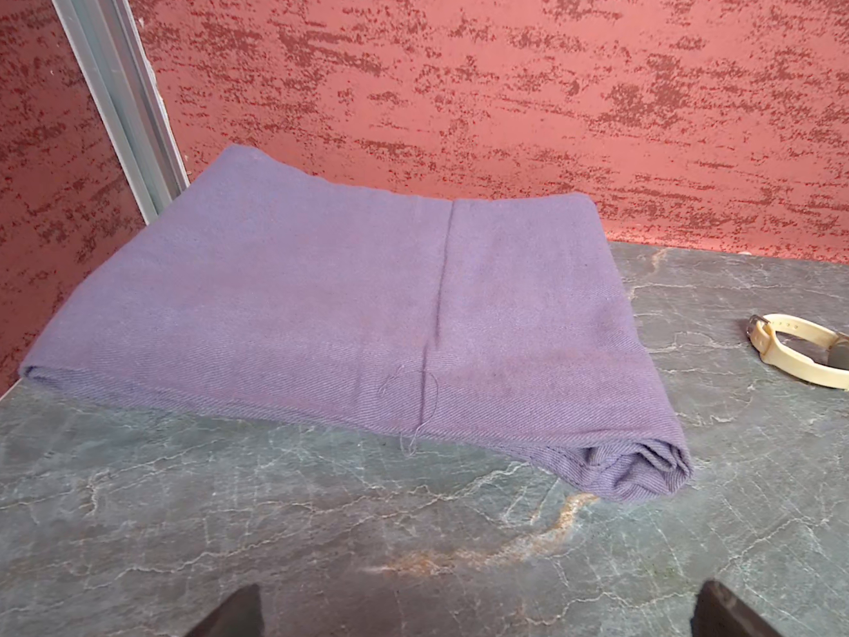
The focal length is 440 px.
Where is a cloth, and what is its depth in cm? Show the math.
Location: (300, 299)
Endpoints: (114, 255), (648, 356)
Apparent size = √((648 − 114)² + (356 − 255)²) = 543 px
Real size ≈ 32.4 cm
Distance = focal length × real size / apparent size = 440 × 32.4 / 543 = 26.3 cm
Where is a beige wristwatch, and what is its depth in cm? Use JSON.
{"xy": [841, 372], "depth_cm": 28.4}
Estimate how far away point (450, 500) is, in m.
0.219
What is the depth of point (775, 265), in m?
0.414
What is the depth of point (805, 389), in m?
0.299
